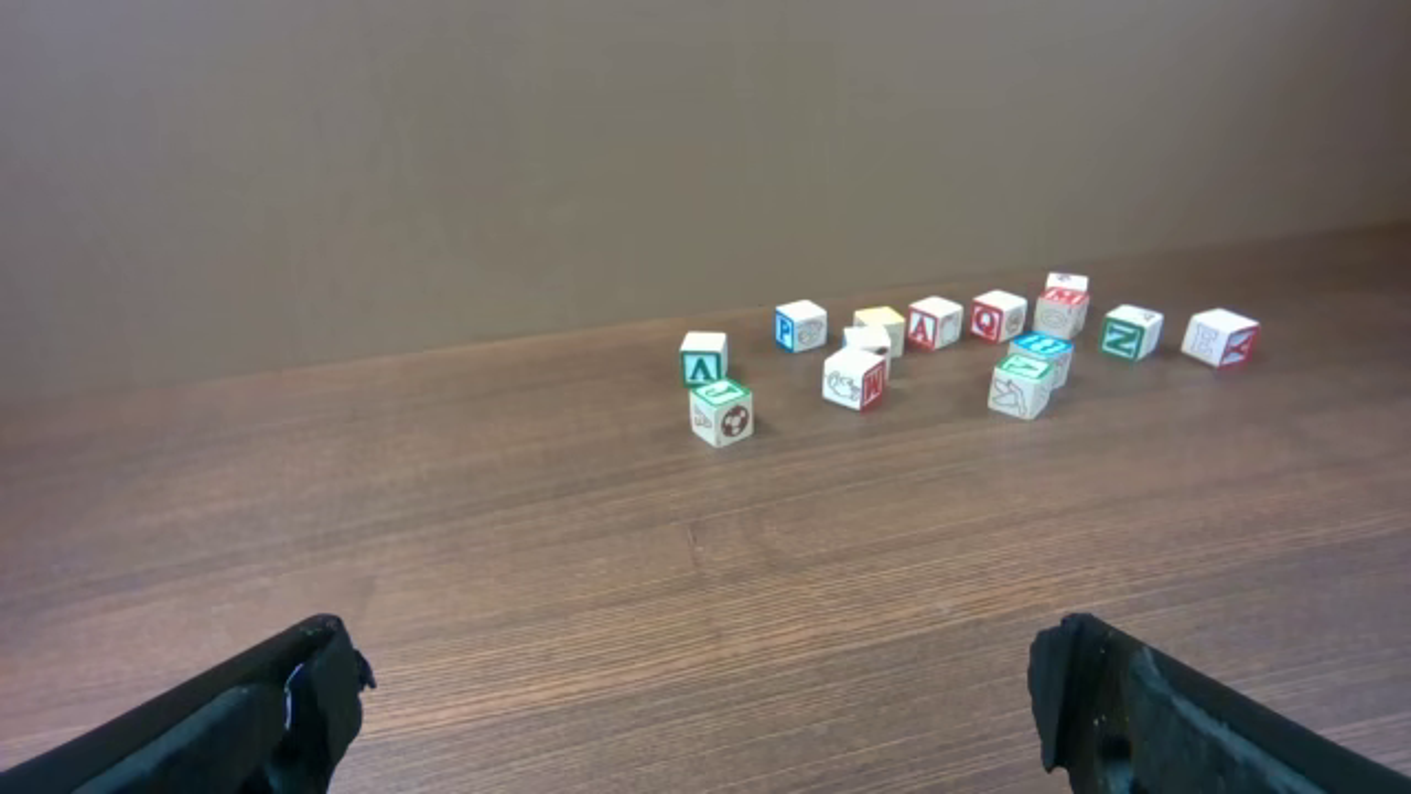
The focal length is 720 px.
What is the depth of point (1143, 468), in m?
0.409
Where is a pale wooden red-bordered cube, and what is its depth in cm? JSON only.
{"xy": [997, 307], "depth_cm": 55.2}
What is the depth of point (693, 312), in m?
0.643
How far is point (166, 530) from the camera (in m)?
0.403
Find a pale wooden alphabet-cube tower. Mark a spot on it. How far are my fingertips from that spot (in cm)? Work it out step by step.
Where the fingertips would meet: at (700, 652), depth ≈ 9.5 cm
Pale wooden alphabet-cube tower: at (722, 400), depth ≈ 44.2 cm
Ahead = object depth - fingertip depth = 44.2 - 9.5 = 34.7 cm
Right of the fingertips ≈ 1.0 cm
Down from the fingertips ≈ -3.3 cm
Straight-line distance = √(ahead² + right² + down²) = √(34.7² + 1.0² + (-3.3)²) = 34.9 cm
